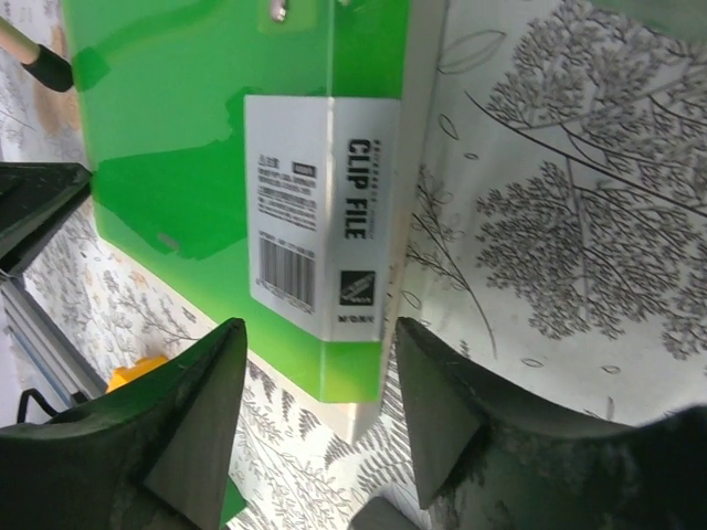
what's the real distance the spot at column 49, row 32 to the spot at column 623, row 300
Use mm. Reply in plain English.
Measured in 3D, the distance from the spot at column 49, row 32 to the spot at column 623, row 300 is 347 millimetres.
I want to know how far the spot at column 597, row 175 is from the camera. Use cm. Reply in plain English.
The spot at column 597, row 175 has a depth from the camera of 12.3 centimetres.
